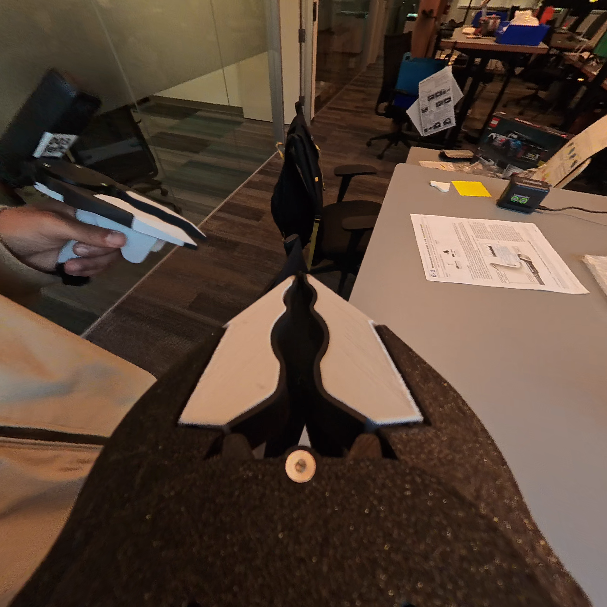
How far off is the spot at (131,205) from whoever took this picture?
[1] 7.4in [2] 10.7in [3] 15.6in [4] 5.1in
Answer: [2]
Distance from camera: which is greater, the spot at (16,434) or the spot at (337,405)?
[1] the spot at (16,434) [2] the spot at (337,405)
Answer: [1]
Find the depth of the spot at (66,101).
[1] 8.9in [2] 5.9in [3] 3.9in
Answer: [1]
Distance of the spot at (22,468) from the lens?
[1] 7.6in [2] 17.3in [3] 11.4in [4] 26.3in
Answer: [1]
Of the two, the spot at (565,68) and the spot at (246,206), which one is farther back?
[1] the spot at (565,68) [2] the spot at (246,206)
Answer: [1]
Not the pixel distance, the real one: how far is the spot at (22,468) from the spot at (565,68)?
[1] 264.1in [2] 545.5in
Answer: [1]
